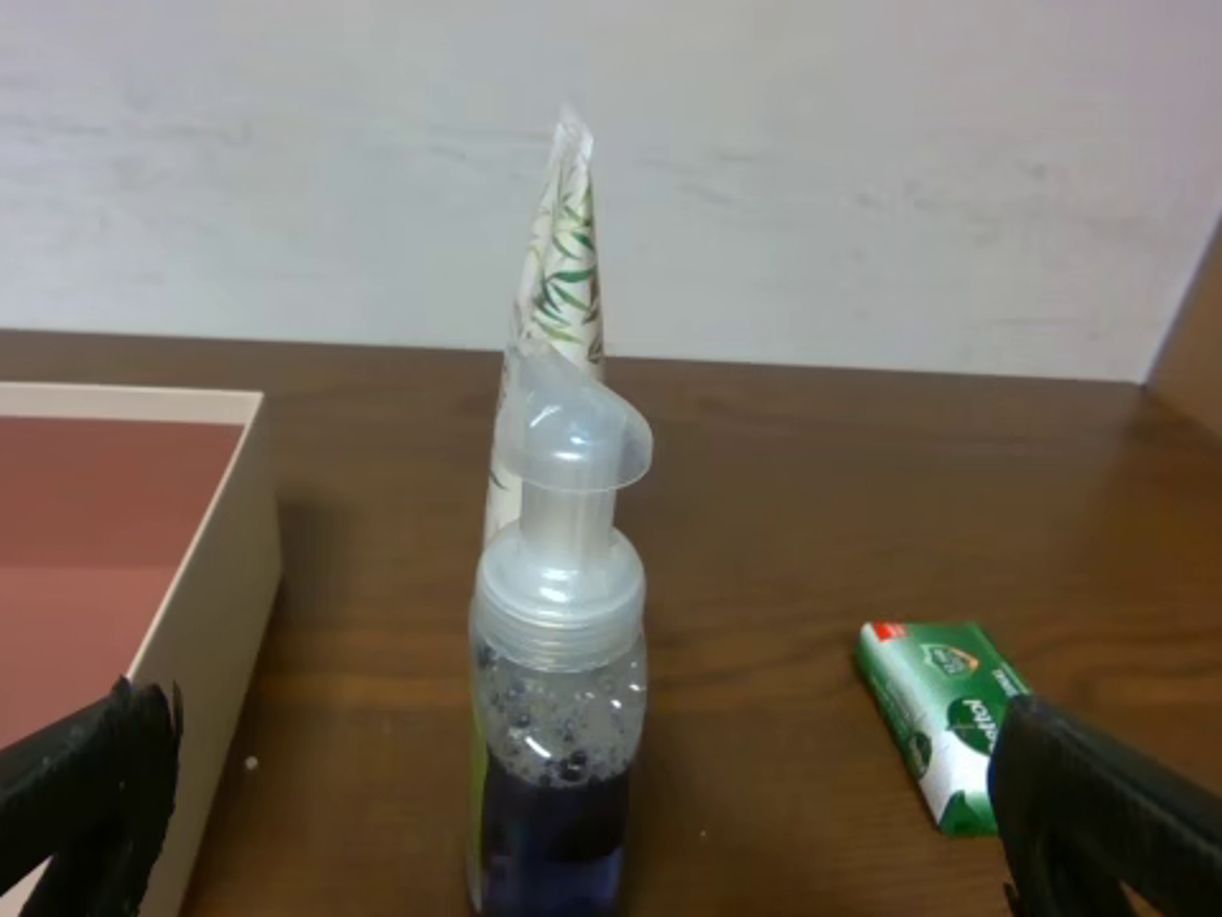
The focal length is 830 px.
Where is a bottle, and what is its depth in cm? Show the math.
Location: (556, 612)
Opposite edges: (471, 627), (639, 632)
Apparent span = √((639 - 471)² + (632 - 627)²) = 168 px
Actual span ≈ 4.0 cm
Distance = focal length × actual span / apparent span = 830 × 4.0 / 168 = 19.8 cm
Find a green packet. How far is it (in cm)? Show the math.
Location: (940, 678)
Opposite edges: (896, 744), (1025, 682)
Apparent span = √((1025 - 896)² + (744 - 682)²) = 143 px
Actual span ≈ 5.5 cm
Distance = focal length × actual span / apparent span = 830 × 5.5 / 143 = 31.9 cm
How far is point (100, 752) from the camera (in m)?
0.08
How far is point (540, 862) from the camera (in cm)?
20.7
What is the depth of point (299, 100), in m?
0.51
